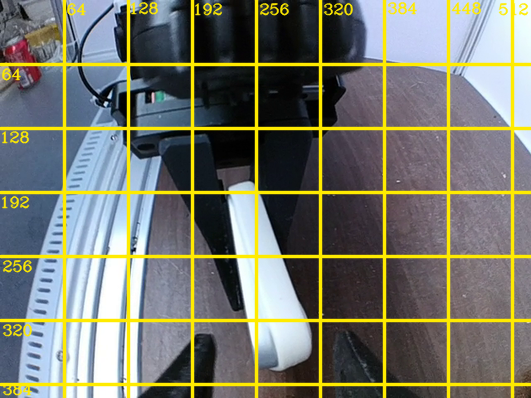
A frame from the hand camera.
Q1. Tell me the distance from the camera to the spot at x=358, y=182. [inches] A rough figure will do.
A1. 13 in

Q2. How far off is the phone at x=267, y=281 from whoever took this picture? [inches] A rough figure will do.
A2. 3 in

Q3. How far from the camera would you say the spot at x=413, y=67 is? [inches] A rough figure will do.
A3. 22 in

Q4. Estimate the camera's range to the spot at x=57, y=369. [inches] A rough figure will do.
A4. 6 in

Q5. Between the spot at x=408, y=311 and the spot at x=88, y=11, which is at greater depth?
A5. The spot at x=88, y=11

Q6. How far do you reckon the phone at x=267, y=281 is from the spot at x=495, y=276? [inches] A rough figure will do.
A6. 13 in

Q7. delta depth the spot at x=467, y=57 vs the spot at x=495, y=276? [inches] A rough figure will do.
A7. 13 in

